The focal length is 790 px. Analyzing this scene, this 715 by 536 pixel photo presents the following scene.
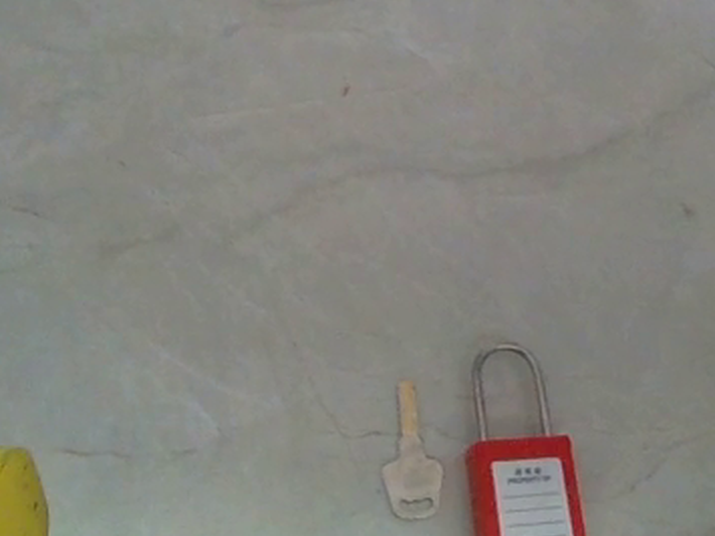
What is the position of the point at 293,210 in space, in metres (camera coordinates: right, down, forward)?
(-0.028, -0.026, 0.357)

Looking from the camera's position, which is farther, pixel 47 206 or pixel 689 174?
pixel 689 174

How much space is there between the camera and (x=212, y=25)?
15.46 inches

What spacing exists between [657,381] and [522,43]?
0.615ft

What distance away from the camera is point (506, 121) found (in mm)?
387

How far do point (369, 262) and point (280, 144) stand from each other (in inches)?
2.82

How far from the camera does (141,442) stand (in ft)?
1.030

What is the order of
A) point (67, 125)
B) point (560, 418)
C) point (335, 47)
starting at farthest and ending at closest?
point (335, 47) → point (67, 125) → point (560, 418)

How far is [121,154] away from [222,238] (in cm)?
6.2

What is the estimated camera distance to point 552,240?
36.4cm

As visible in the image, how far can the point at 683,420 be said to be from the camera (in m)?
0.336

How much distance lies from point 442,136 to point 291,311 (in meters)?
0.114

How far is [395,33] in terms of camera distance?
0.403 metres

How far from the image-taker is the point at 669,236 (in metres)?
0.371

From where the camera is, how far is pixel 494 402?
33.2 cm

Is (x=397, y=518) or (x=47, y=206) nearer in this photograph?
(x=397, y=518)

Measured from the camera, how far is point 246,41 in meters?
0.391

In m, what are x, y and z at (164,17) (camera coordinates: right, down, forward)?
(-0.096, -0.124, 0.392)

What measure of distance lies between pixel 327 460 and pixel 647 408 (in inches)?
5.42

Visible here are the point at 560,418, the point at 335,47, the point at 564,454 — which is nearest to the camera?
the point at 564,454

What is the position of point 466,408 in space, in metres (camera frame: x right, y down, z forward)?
(0.045, 0.057, 0.330)

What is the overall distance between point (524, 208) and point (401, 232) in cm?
6.1

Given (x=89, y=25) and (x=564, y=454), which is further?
(x=89, y=25)
